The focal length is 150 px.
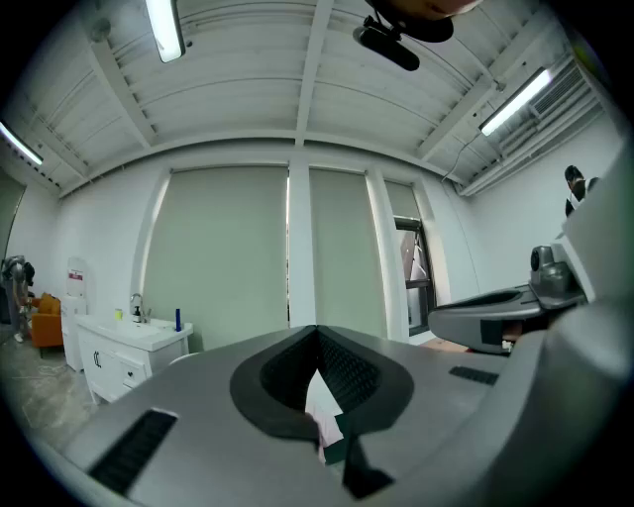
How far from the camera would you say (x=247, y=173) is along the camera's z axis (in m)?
1.543

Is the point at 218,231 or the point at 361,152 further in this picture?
the point at 361,152

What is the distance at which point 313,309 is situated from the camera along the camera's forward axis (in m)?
1.182

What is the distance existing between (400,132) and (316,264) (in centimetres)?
206.7

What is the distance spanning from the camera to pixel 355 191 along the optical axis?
1.765 m

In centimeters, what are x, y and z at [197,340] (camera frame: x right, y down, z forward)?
(-106.8, 78.0, 102.2)

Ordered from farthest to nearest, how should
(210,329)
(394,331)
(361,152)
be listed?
(361,152) > (394,331) > (210,329)

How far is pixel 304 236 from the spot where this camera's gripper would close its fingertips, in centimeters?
125.3

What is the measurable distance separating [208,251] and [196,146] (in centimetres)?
140.1

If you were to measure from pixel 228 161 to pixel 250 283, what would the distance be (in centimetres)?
147.7

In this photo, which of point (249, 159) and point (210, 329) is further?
point (249, 159)

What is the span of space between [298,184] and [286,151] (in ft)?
1.597

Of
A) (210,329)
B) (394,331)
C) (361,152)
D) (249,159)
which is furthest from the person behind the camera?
(361,152)

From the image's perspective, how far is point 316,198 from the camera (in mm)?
1626

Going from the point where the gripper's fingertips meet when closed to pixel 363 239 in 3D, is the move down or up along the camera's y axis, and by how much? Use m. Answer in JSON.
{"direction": "up", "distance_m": 0.210}

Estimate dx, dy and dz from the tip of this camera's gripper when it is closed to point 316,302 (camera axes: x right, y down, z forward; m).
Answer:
(-0.013, 0.401, 1.233)

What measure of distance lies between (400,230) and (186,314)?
2674 millimetres

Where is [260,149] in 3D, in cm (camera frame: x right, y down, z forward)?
(-65.3, -119.9, 145.9)

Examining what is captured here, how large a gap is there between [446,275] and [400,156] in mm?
1707

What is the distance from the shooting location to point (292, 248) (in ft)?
4.225

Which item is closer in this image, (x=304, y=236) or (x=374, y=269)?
(x=304, y=236)

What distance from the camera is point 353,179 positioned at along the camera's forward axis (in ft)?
5.947

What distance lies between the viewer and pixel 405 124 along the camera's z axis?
1.413 metres

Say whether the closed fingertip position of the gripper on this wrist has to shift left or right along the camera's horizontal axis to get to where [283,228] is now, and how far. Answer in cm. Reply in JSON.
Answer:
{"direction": "left", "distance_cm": 33.7}

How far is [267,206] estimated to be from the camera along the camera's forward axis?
4.876 ft

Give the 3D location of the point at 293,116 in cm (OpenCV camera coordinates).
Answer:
(-26.0, -153.6, 132.4)

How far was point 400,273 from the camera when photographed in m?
1.374
